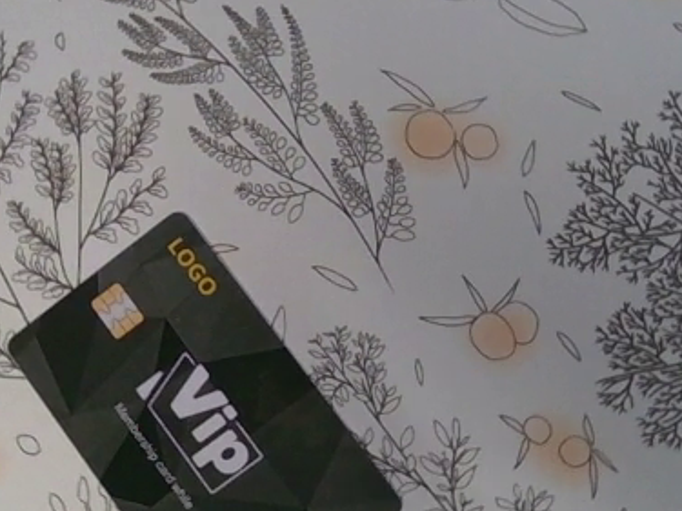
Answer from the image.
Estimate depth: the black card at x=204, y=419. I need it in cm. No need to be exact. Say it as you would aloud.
eighteen centimetres

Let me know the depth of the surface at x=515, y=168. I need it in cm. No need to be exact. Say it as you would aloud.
nineteen centimetres

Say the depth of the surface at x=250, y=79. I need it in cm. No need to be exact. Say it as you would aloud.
nineteen centimetres

